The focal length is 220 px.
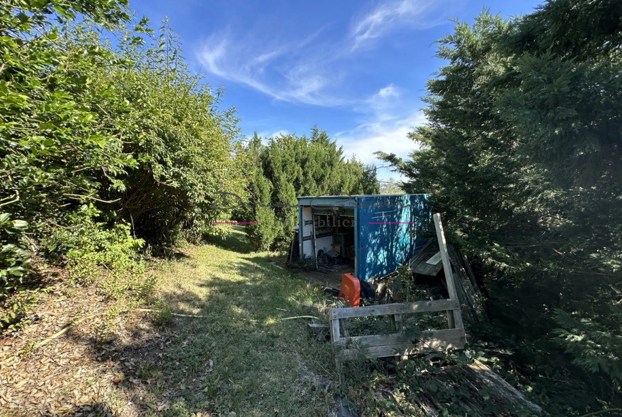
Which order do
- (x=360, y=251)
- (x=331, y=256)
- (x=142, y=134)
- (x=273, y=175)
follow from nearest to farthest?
(x=142, y=134), (x=360, y=251), (x=331, y=256), (x=273, y=175)

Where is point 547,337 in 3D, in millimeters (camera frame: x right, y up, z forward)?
(2960, -1618, 2787)

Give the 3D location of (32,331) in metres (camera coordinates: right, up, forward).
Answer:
(-3.10, -1.37, 2.48)

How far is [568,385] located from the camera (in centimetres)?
238

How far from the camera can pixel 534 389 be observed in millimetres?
2396

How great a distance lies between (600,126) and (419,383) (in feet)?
9.23

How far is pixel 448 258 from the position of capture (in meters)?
3.48

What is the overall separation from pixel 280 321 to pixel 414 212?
5074 mm

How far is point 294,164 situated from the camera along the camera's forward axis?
38.9 feet

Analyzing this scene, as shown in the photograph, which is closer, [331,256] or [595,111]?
[595,111]

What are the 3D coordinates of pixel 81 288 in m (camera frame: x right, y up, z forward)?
(-3.41, -1.18, 3.30)

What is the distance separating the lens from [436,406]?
6.70 ft

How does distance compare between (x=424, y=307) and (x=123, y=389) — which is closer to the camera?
(x=123, y=389)

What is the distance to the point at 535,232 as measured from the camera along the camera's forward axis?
3477 millimetres

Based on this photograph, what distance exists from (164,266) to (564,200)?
7066mm

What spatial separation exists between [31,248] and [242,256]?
5821mm

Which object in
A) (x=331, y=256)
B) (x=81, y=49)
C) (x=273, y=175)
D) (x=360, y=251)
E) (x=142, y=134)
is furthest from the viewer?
(x=273, y=175)

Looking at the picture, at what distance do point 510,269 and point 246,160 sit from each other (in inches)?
254

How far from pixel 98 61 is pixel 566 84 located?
14.3 ft

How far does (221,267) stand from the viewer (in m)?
6.29

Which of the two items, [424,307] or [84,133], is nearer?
[84,133]

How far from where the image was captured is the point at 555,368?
2631 mm

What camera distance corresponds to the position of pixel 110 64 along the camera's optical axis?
82.9 inches
